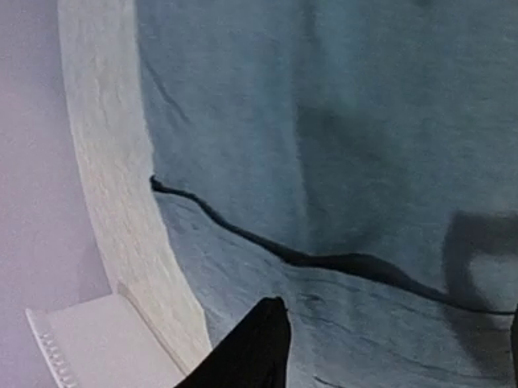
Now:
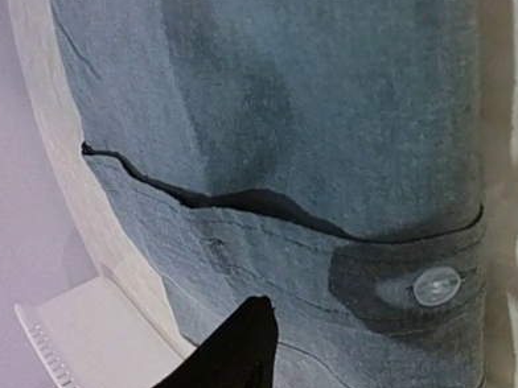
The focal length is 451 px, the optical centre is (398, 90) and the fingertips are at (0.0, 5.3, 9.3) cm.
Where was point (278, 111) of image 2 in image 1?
[396, 190]
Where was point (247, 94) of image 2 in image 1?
[367, 171]
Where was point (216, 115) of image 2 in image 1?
[332, 186]
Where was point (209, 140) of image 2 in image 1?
[321, 206]
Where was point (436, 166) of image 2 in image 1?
out of view
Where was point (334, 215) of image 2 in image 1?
[446, 286]
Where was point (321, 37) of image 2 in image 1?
[466, 141]
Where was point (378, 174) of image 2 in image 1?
[498, 258]
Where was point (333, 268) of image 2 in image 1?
[442, 332]
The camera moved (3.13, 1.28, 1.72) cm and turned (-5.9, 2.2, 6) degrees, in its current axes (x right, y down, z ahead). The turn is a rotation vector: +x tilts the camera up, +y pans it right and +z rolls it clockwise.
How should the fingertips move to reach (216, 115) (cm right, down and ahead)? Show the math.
In image 1: (332, 186)
Lens distortion: too large to triangulate
Estimated depth ≈ 13.0 cm
Right of the camera ≈ -5.6 cm
Down from the camera ≈ 0.8 cm
Offset = (right, down, depth) − fingertips = (-5.6, 0.8, 13.0) − (0.0, 5.3, 9.3) = (-5.6, -4.5, 3.7) cm
Would closing now pinch that exact spot? no
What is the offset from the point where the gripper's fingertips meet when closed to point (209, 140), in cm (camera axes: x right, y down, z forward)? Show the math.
In image 1: (321, 206)
Lens distortion: too large to triangulate
Estimated depth ≈ 13.4 cm
Right of the camera ≈ -6.0 cm
Down from the camera ≈ 1.6 cm
Offset = (right, down, depth) − fingertips = (-6.0, 1.6, 13.4) − (0.0, 5.3, 9.3) = (-6.0, -3.7, 4.1) cm
Would closing now pinch that exact spot? no
